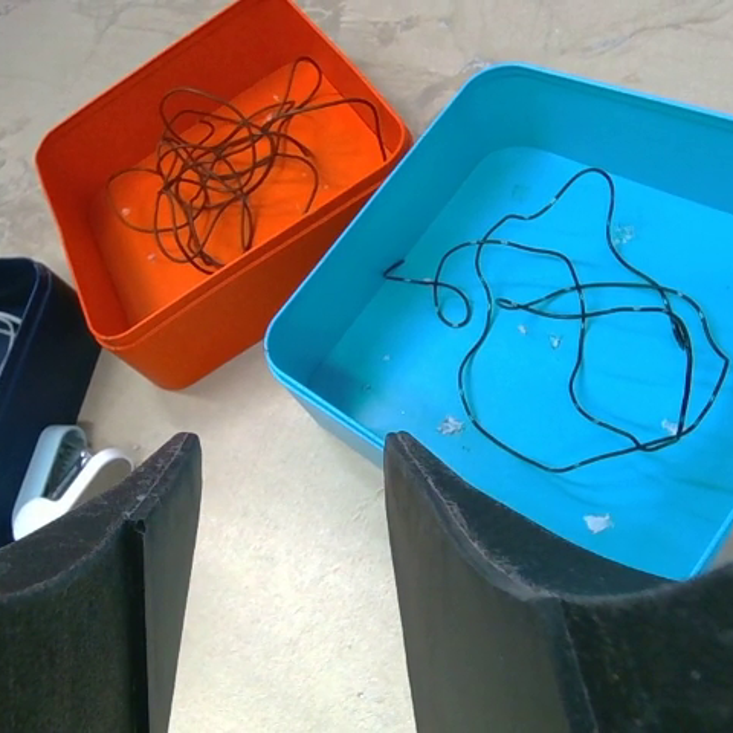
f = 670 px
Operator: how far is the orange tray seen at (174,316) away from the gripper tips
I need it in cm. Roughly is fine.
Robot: roughly 18 cm
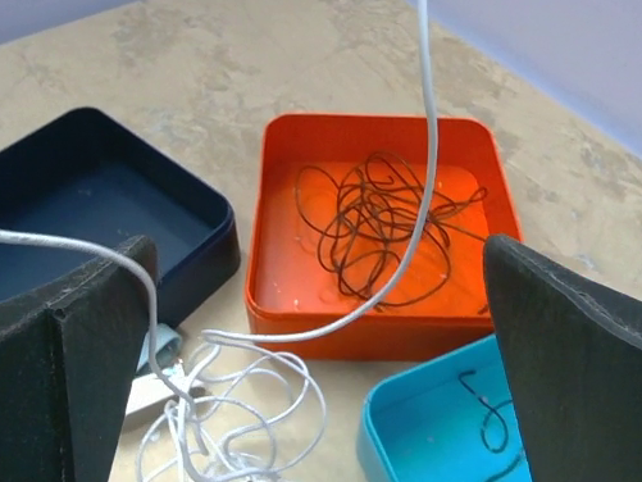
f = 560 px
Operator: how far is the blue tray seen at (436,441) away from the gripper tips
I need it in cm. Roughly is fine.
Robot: roughly 25 cm
